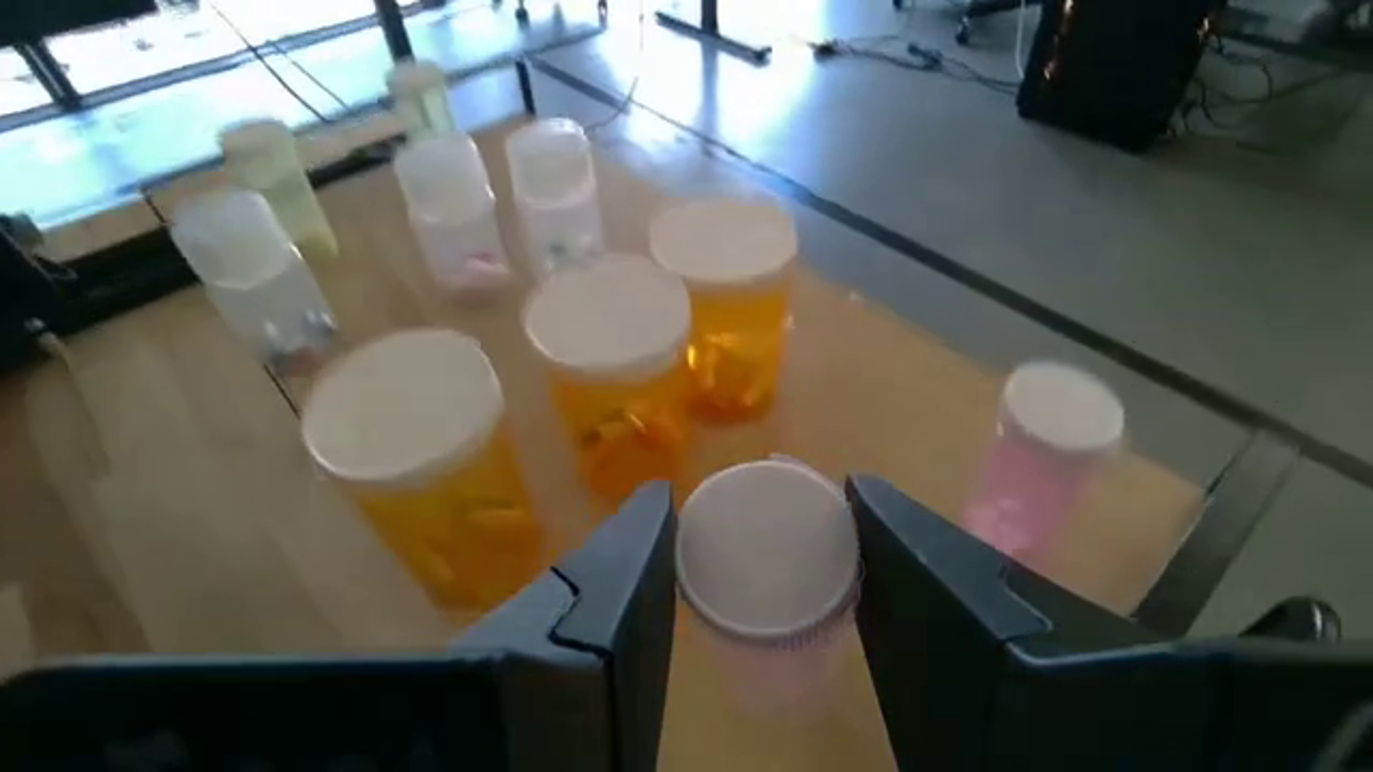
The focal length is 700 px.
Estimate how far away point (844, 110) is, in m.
2.64
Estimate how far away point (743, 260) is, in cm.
20.6
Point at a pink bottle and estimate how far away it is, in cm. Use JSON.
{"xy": [1060, 421], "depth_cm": 16.2}
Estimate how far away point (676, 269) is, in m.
0.20
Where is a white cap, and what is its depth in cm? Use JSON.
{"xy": [408, 404], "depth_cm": 16.3}
